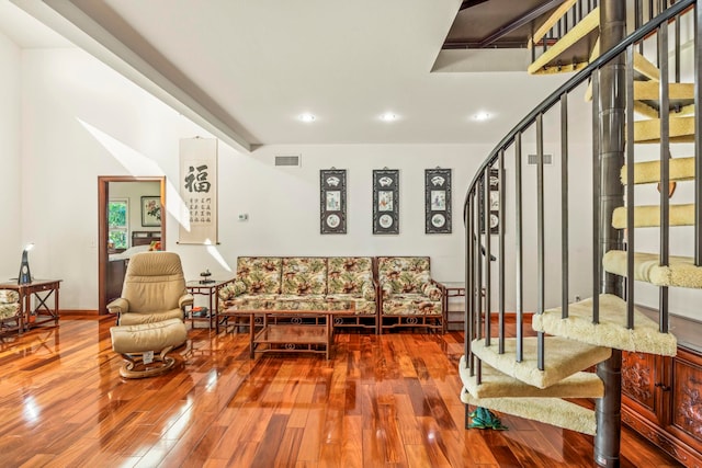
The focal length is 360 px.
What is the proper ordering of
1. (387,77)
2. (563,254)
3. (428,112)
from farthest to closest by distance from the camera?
(428,112)
(387,77)
(563,254)

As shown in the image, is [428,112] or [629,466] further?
[428,112]

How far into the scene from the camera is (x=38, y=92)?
5.17m

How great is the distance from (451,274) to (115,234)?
7027 mm

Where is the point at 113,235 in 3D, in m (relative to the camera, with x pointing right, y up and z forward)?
(-5.14, -0.02, 7.69)

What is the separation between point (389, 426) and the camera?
2316 millimetres

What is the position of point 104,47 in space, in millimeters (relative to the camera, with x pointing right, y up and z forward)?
(-1542, 1167, 2225)

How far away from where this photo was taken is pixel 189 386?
2.91 m

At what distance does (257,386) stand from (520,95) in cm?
357

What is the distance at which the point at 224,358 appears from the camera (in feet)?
11.6

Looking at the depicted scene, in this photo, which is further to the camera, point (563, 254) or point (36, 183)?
point (36, 183)

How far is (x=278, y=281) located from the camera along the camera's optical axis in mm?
5020

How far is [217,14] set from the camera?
2115 millimetres

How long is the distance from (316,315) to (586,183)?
4.25m

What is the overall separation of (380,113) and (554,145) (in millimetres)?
2966

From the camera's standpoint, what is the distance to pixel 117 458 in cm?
199

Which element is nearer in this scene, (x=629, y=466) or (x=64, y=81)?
(x=629, y=466)

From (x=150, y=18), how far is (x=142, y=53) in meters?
0.52

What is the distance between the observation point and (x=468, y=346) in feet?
6.93

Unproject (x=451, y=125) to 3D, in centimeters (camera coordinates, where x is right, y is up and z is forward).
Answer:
(125, 135, 441)

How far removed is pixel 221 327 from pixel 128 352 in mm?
1696

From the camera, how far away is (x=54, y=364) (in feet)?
11.1

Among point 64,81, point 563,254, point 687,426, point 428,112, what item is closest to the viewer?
point 563,254
